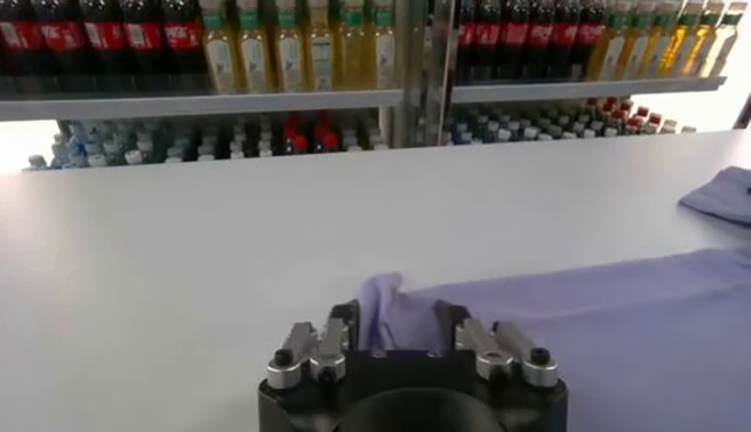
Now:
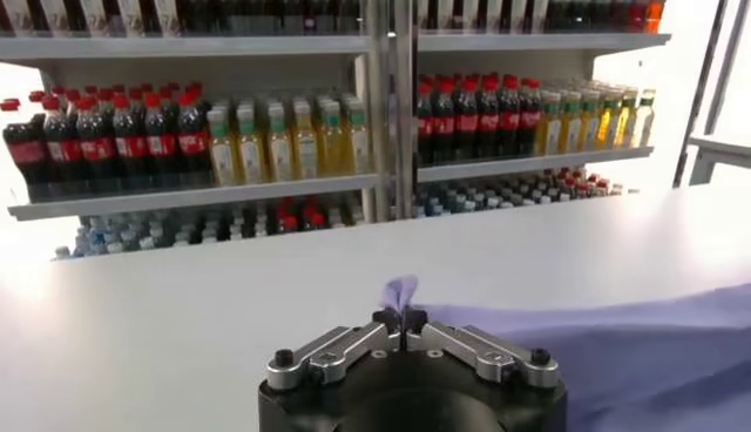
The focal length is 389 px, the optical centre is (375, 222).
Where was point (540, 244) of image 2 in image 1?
[643, 193]
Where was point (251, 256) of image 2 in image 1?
[258, 186]
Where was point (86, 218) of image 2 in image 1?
[64, 124]
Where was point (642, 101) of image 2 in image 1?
[726, 18]
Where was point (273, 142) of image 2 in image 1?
[281, 42]
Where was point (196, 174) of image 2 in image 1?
[188, 76]
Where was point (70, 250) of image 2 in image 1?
[47, 161]
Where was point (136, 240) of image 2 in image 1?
[122, 153]
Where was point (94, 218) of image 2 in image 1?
[75, 125]
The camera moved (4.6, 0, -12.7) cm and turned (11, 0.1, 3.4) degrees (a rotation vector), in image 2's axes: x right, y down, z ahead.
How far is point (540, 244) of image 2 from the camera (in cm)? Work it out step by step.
In image 1: (643, 193)
Lens distortion: small
With the camera's turn undone = (643, 193) rotated by (-11, -0.1, -3.4) degrees = (642, 252)
Shift in x = 642 - 540 = 102 px
Pixels from centre = 642 - 375 = 267 px
Depth = (focal length * move right - pixels from centre * move ahead) / shift = (389 * 4.6 - 267 * (-12.7)) / 102 = (1789.4 - (-3390.9)) / 102 = 5180.3 / 102 = 50.8 cm
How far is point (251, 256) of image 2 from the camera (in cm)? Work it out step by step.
In image 1: (258, 186)
Lens distortion: small
With the camera's turn undone = (258, 186) rotated by (-11, -0.1, -3.4) degrees = (257, 268)
Shift in y = 268 - 256 = 12 px
Pixels from centre = 268 - 222 = 46 px
Depth = (focal length * move down - pixels from centre * move ahead) / shift = (389 * 0 - 46 * (-12.7)) / 12 = (0 - (-584.2)) / 12 = 584.2 / 12 = 48.7 cm
